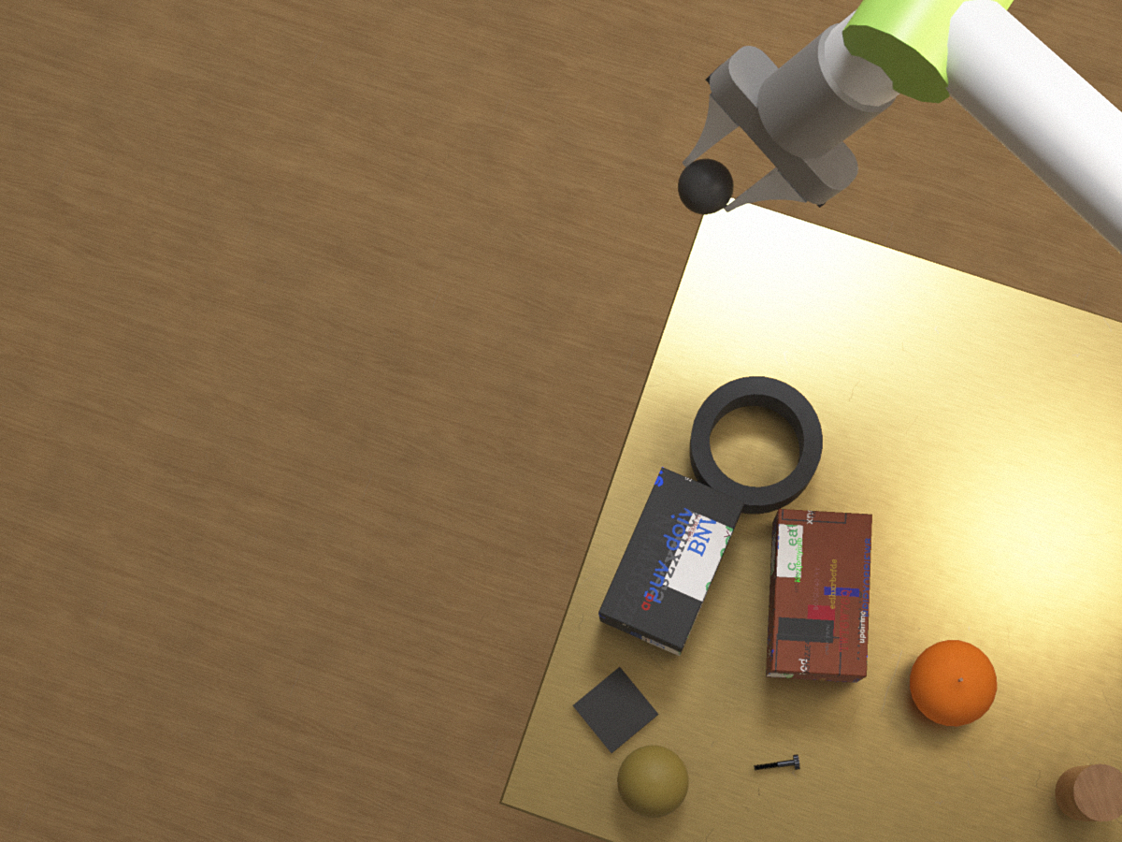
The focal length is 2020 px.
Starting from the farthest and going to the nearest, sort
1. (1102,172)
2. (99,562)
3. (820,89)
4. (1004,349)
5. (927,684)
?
(99,562) → (1004,349) → (927,684) → (820,89) → (1102,172)

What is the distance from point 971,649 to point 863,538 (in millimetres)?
123

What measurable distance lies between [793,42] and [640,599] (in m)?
1.33

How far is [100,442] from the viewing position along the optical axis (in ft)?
8.67

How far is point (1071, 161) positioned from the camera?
1.15 metres

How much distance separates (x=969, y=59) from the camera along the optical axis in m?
1.19

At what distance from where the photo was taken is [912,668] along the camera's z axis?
160.5cm

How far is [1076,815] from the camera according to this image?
1.57 m

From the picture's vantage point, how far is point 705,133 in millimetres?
1395

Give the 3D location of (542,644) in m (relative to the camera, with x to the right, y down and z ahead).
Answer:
(-0.023, 0.284, 2.570)

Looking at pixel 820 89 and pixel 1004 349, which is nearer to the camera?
pixel 820 89

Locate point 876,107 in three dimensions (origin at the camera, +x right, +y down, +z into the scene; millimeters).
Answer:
(200, -199, 1281)

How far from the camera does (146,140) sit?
2719 mm

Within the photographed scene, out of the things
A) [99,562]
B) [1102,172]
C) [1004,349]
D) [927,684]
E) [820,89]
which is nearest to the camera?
[1102,172]

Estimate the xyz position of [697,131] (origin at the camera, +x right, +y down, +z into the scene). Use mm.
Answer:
(181, -386, 2693)

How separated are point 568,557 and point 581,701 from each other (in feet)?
3.16

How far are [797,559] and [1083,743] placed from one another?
28.0cm

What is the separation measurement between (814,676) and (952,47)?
58.7cm

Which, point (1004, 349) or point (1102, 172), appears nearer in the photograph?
point (1102, 172)

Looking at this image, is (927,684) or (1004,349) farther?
(1004,349)

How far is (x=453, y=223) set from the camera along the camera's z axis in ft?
8.80

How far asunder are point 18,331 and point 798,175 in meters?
1.59

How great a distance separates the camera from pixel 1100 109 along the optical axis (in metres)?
1.16
